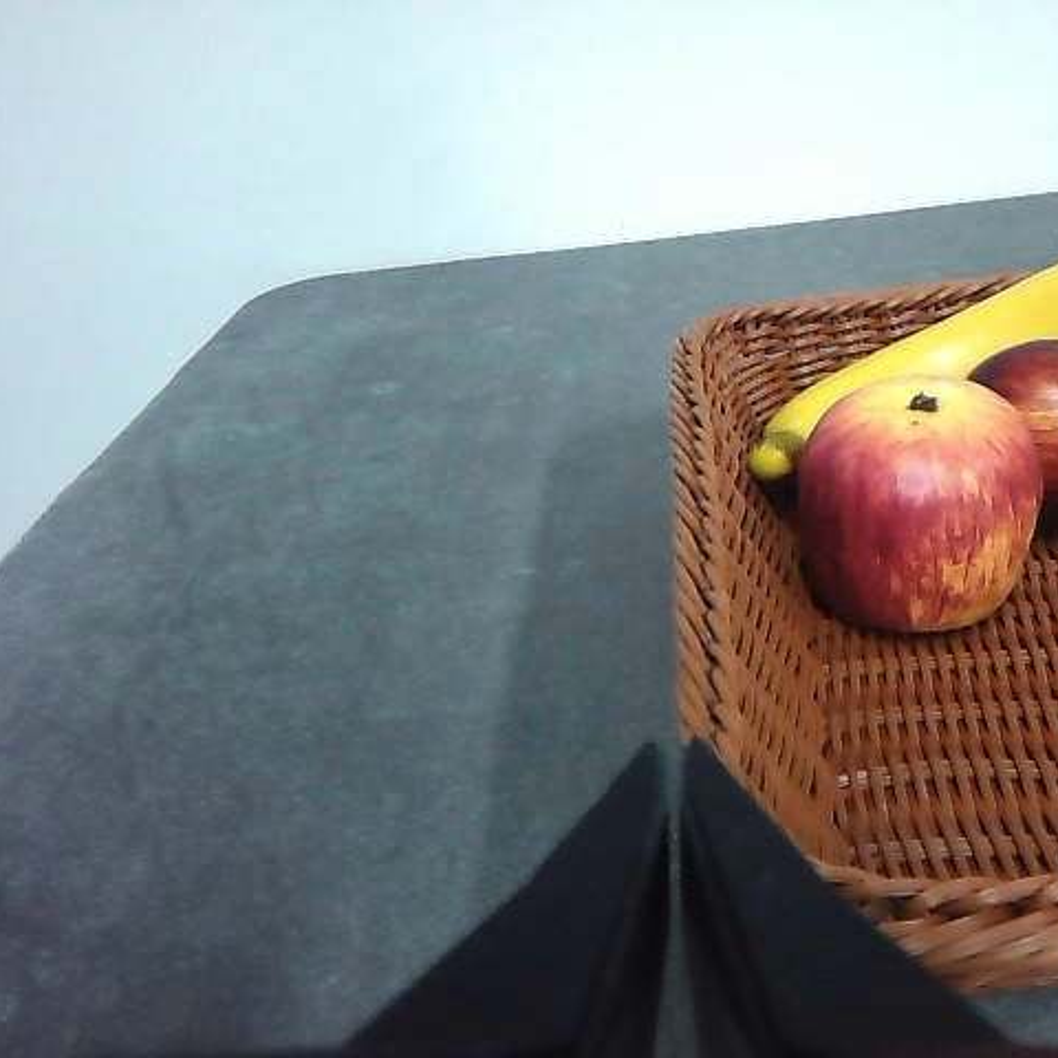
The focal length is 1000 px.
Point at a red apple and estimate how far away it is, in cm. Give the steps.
Position in the image: (920, 468)
Edges: (920, 375), (920, 629)
Apparent size = 629 - 375 = 254 px
True size ≈ 7.4 cm
Distance from the camera = focal length * true size / apparent size = 1000 * 7.4 / 254 = 29.1 cm
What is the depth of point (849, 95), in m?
0.65
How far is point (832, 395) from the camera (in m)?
0.35
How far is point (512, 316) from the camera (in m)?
0.61
